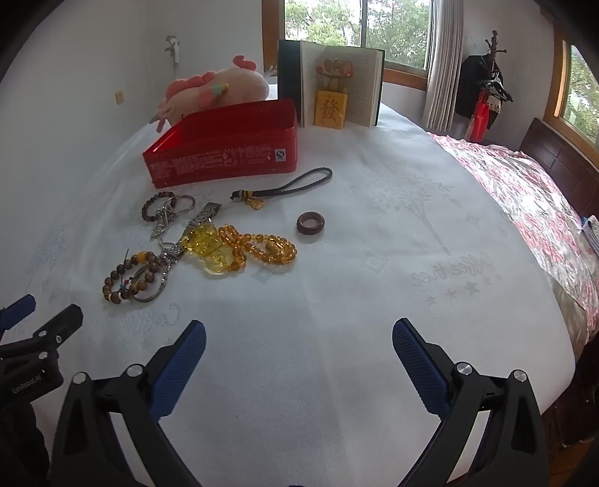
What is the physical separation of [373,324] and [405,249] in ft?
0.311

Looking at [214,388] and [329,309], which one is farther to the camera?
[329,309]

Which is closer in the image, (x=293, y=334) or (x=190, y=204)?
(x=293, y=334)

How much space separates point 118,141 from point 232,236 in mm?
1597

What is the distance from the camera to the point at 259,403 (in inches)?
5.12

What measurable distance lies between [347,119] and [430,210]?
37.6cm

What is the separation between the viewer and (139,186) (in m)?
0.349

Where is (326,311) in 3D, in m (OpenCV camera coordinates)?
(0.022, 0.055, 0.180)

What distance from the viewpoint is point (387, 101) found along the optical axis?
1704 mm

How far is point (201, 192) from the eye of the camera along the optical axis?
310 mm

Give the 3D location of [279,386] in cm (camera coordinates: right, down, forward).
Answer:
(-1.4, 10.0, 13.9)

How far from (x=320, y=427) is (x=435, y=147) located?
0.561 m

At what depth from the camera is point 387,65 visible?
1.499 meters

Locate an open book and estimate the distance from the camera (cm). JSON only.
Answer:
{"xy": [363, 93], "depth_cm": 44.8}

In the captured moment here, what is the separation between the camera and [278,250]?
0.221 m

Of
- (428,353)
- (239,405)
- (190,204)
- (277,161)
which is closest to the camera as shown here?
(428,353)

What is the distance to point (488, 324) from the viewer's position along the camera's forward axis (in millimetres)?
156

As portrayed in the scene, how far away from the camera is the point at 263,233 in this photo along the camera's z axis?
0.247m
